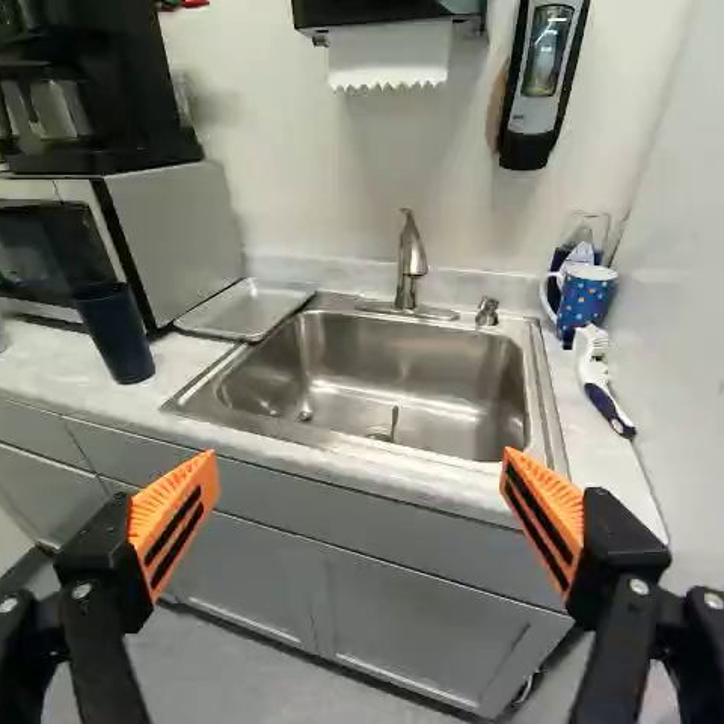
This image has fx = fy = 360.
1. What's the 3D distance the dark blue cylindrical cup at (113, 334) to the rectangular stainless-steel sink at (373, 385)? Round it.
57 cm
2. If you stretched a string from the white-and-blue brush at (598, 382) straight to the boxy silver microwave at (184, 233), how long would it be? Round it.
88 cm
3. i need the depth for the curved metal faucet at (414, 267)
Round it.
81 cm
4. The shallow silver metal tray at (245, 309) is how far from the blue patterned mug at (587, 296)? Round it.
76 cm
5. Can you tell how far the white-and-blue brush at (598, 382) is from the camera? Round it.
62 cm
